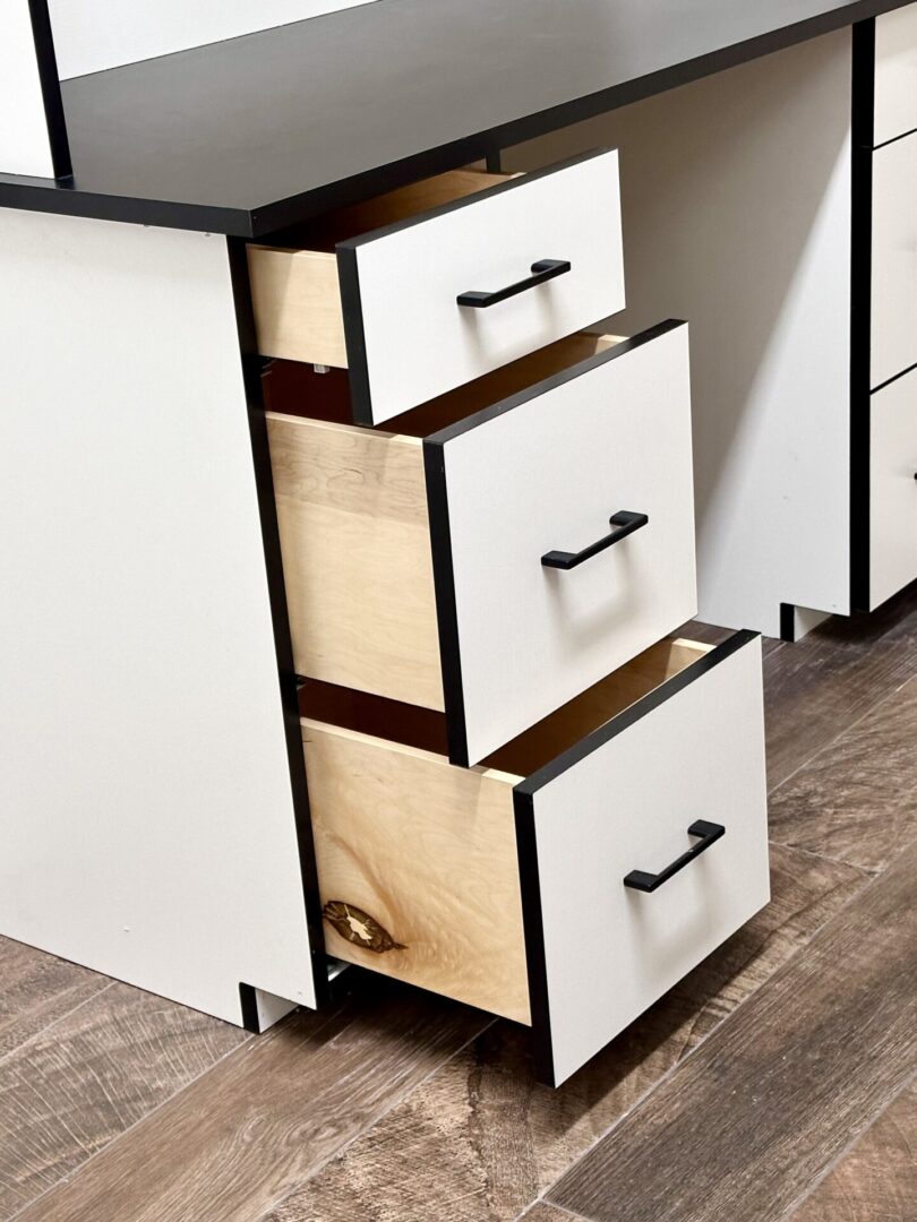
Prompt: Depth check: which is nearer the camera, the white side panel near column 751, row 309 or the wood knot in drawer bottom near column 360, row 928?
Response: the wood knot in drawer bottom

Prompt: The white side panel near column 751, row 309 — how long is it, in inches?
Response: around 25.3 in

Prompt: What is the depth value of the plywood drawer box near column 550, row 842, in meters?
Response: around 2.263 m

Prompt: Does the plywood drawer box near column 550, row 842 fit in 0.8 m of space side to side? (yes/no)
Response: yes

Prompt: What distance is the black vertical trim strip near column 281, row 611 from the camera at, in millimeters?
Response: around 2324 mm

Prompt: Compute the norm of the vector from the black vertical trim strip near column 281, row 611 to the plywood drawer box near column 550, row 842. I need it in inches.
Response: around 12.1 in

